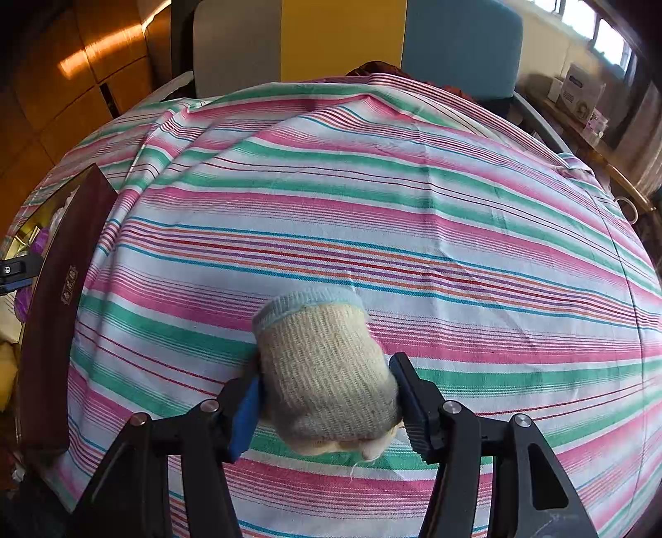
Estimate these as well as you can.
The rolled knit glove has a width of 2.0 in.
